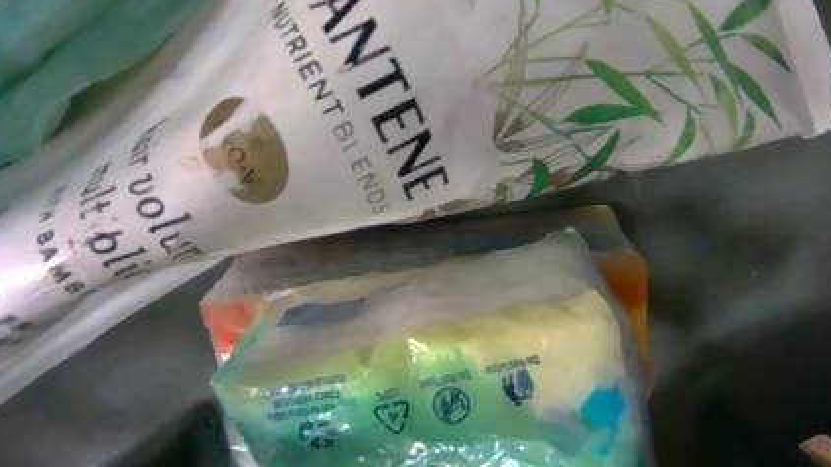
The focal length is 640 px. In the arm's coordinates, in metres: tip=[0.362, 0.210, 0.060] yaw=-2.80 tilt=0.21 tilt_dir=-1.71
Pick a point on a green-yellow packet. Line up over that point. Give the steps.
Green-yellow packet: at (447, 404)
Where the gripper would land: (460, 435)
Gap right in the image ~ -0.003 m
Gap up in the image ~ 0.016 m
Image right, in the arm's axes = (cos(yaw), sin(yaw)) = (cos(-2.80), sin(-2.80)) = (-0.942, -0.335)
Image up, in the arm's axes = (-sin(yaw), cos(yaw)) = (0.335, -0.942)
Move = gap right * image right + gap up * image up = -0.003 * (-0.942, -0.335) + 0.016 * (0.335, -0.942) = (0.008, -0.014) m
New position = tip + move = (0.362, 0.210) + (0.008, -0.014) = (0.370, 0.196) m
Distance to move = sqrt(0.008**2 + (-0.014)**2) = 0.016 m
Already lined up (within 0.02 m)? 0.016 < 0.02, so yes
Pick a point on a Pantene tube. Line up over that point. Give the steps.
Pantene tube: at (428, 71)
Where the gripper would land: (460, 435)
Gap right in the image ~ -0.005 m
Gap up in the image ~ 0.053 m
Image right, in the arm's axes = (cos(yaw), sin(yaw)) = (cos(-2.80), sin(-2.80)) = (-0.942, -0.335)
Image up, in the arm's axes = (-sin(yaw), cos(yaw)) = (0.335, -0.942)
Move = gap right * image right + gap up * image up = -0.005 * (-0.942, -0.335) + 0.053 * (0.335, -0.942) = (0.022, -0.048) m
New position = tip + move = (0.362, 0.210) + (0.022, -0.048) = (0.384, 0.162) m
Distance to move = sqrt(0.022**2 + (-0.048)**2) = 0.053 m
Already lined up (within 0.02 m)? 0.053 >= 0.02, so no
